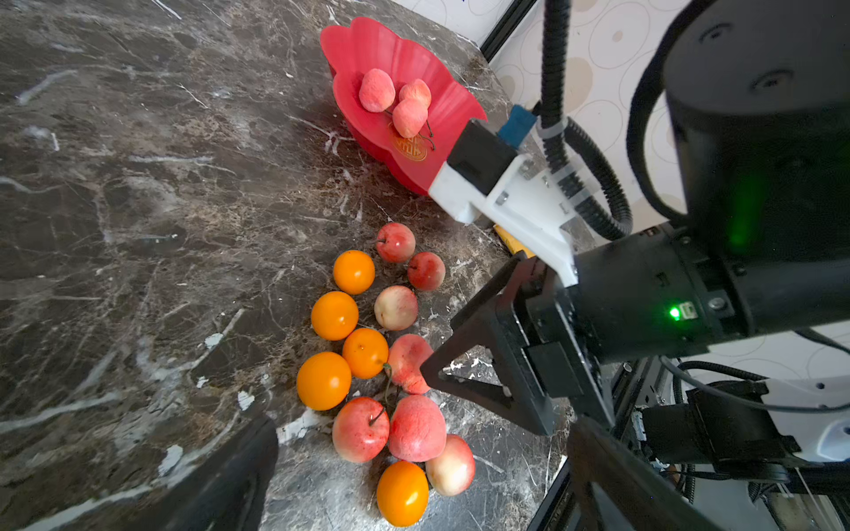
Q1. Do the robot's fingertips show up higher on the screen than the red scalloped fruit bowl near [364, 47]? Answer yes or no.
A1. no

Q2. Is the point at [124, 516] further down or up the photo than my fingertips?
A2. down

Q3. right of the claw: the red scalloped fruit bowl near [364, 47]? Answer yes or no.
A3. no

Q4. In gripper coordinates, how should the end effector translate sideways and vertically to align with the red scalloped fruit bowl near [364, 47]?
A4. 2.7in left, 5.7in up

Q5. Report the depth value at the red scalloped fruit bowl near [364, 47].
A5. 14.1in

